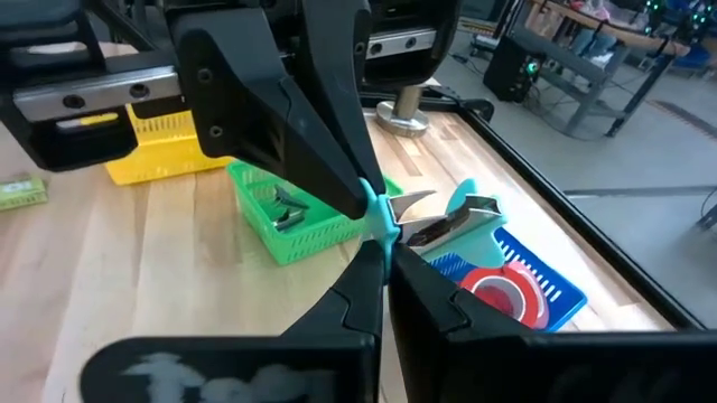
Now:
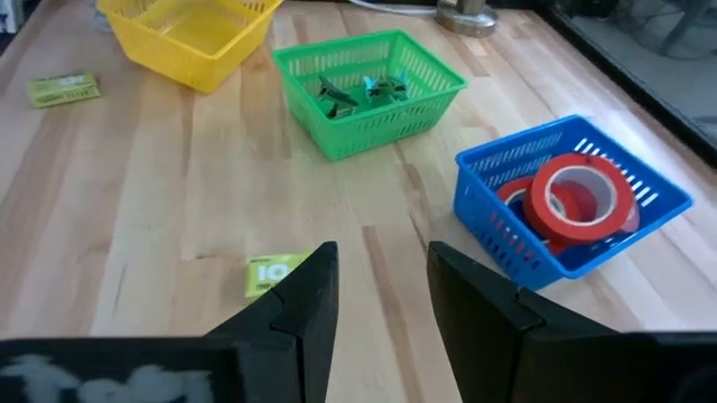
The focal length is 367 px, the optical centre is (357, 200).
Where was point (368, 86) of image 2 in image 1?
hidden
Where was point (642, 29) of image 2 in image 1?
[549, 114]
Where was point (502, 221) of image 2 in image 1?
hidden
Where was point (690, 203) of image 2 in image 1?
[586, 299]
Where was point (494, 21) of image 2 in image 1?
[426, 125]
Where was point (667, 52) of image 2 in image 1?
[570, 133]
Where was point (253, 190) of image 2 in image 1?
[205, 300]
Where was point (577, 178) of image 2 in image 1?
[496, 285]
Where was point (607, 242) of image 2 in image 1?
hidden
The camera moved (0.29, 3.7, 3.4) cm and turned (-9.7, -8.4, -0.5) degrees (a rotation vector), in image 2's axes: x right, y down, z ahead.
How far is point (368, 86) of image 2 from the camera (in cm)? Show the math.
Same point in image 1: hidden, so can't triangulate
Depth ≈ 37.5 cm
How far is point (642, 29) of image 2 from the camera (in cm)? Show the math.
Same point in image 1: (549, 114)
Lens distortion: small
With the camera's turn undone = (549, 114) rotated by (9.7, 8.4, 0.5) degrees = (640, 35)
Parallax in y = 35 - 29 = 6 px, too small to triangulate
Depth ≈ 289.6 cm
